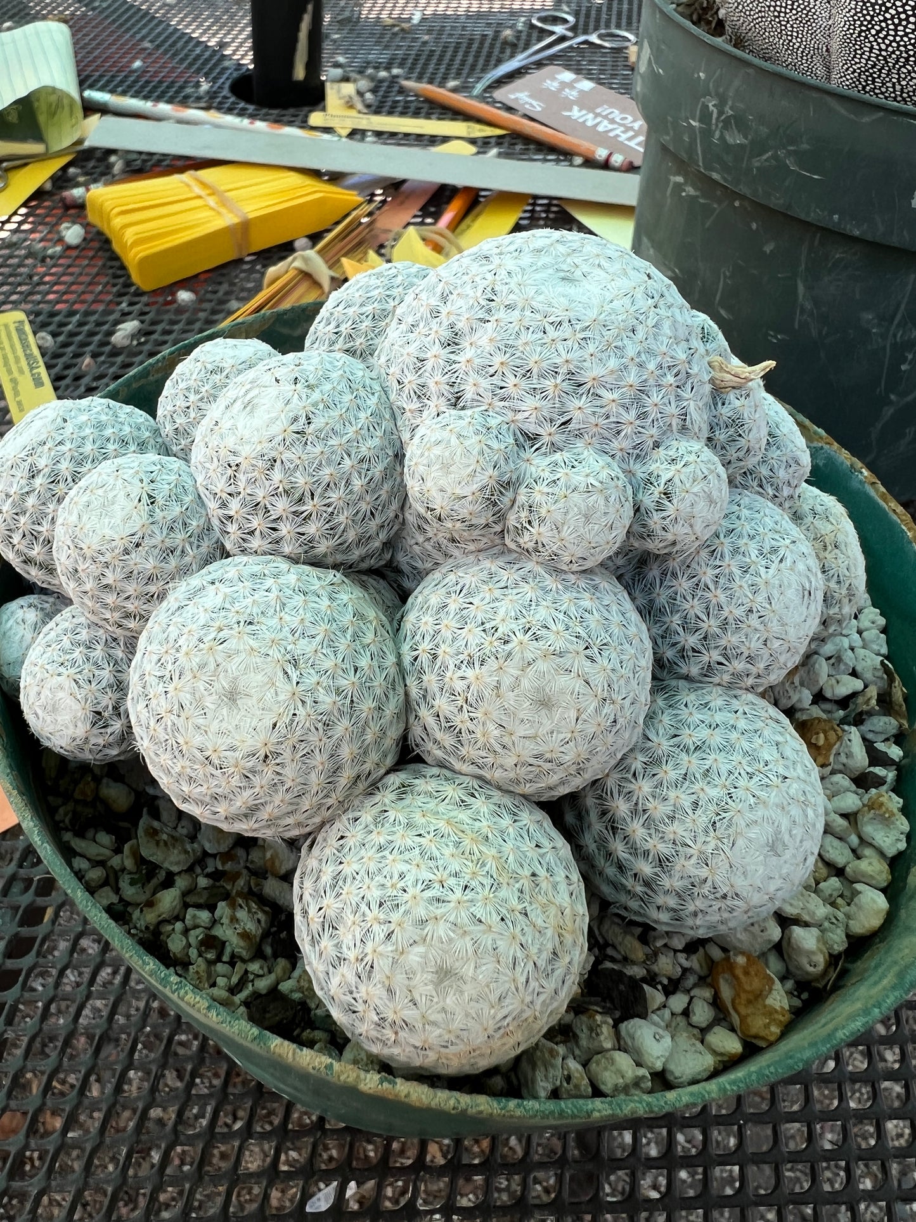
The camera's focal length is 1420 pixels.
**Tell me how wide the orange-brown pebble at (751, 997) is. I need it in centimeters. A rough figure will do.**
Around 2 centimeters

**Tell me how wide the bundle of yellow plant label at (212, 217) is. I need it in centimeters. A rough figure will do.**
Around 5 centimeters

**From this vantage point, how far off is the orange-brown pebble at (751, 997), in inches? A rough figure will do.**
Around 18 inches

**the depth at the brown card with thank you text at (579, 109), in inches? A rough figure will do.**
Around 32 inches

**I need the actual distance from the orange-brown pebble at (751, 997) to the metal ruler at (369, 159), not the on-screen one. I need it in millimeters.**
Around 502 millimeters

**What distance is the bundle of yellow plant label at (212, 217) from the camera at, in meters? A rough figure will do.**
Around 0.72 meters

